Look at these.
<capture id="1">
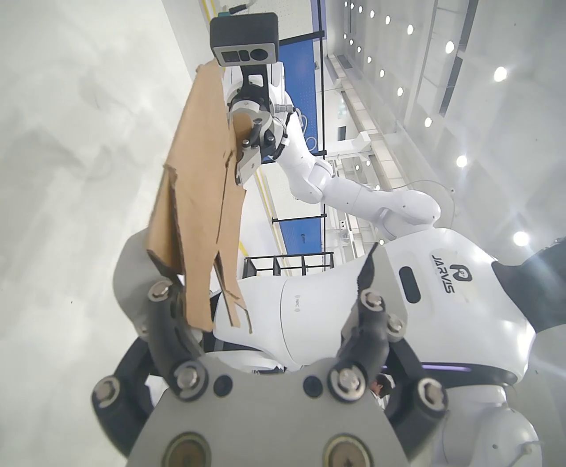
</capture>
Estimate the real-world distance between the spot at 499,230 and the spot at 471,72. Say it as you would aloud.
Two hundred seventy-two centimetres
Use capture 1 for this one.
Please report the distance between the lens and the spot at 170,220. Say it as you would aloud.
Nine centimetres
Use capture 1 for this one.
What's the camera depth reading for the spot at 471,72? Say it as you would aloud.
Three hundred twenty-two centimetres
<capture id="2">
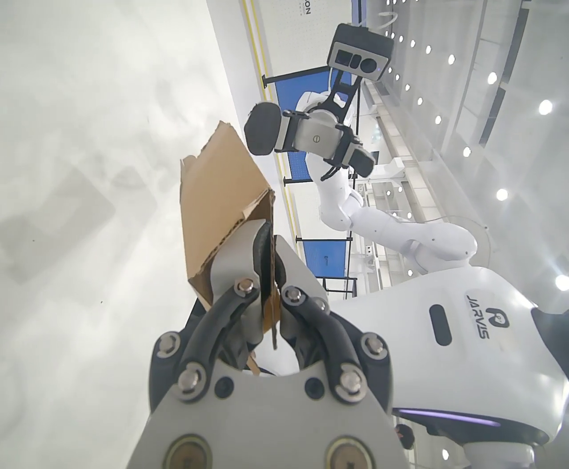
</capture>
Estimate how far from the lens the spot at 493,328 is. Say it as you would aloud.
Twenty-nine centimetres
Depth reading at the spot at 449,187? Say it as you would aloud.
Four hundred fifty-six centimetres
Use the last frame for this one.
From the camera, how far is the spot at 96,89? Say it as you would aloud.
Twenty-three centimetres
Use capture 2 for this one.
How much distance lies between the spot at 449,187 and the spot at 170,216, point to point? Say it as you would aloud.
Six hundred centimetres
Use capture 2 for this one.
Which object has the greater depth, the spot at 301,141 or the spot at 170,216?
The spot at 170,216
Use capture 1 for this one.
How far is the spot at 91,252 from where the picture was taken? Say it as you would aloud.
Twenty-six centimetres
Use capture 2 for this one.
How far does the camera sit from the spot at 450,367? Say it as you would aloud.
Thirty centimetres
